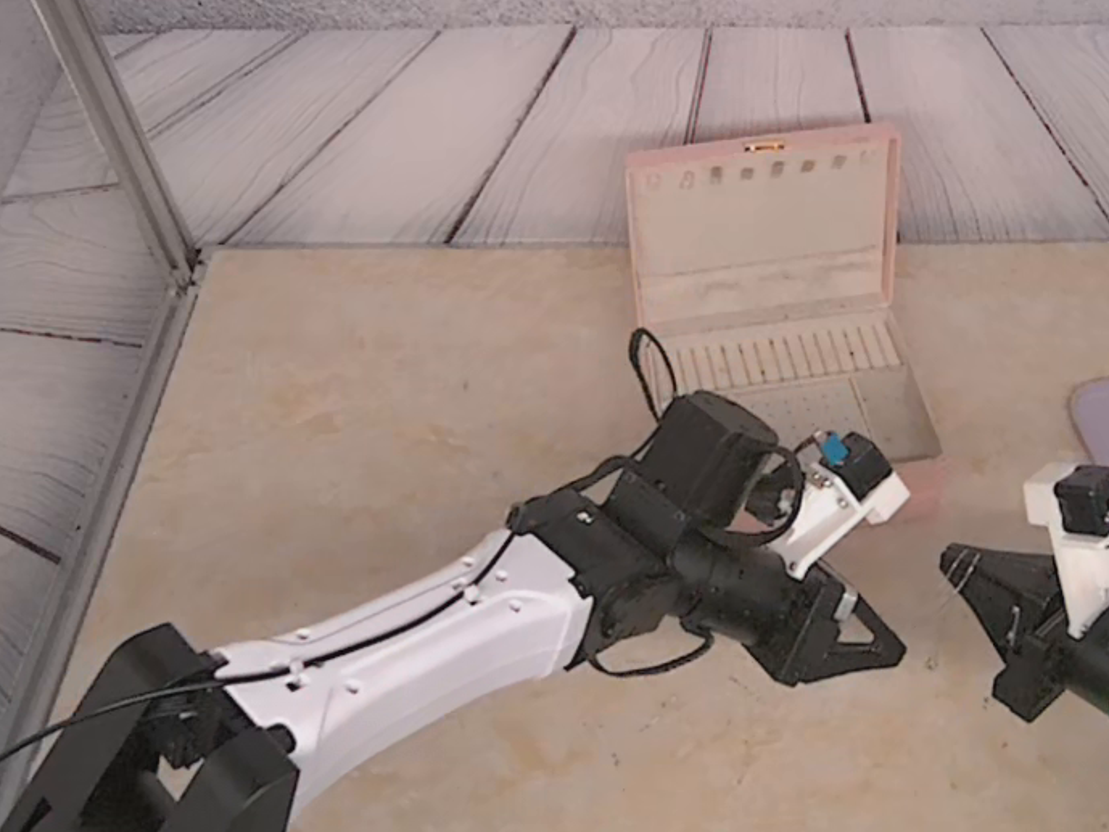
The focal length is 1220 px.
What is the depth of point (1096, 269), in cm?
122.4
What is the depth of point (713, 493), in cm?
66.8
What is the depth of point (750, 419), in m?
0.699
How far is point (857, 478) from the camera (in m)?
0.726
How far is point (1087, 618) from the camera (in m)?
0.682
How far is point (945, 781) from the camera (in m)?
0.884
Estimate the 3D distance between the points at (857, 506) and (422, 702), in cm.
30.0
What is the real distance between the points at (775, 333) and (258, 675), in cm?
66.1
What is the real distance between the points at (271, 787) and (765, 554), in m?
0.350
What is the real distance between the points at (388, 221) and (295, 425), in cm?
25.7
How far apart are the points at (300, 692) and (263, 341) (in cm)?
74.0
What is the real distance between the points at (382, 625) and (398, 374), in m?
0.631
